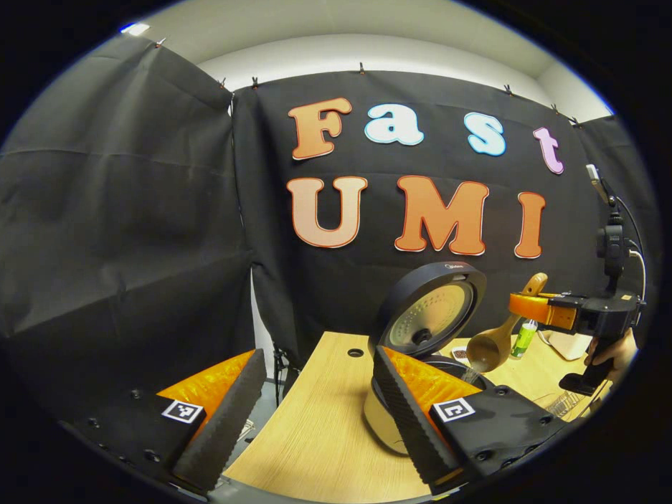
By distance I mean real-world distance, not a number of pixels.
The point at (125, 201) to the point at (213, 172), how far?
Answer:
17.7 inches.
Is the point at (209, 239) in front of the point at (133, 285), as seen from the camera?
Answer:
No.
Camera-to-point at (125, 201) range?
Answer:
15.1 inches.
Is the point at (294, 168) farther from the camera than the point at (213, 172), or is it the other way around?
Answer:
The point at (294, 168).
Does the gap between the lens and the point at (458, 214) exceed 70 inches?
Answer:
No.
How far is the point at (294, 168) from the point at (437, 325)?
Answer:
33.0 inches.
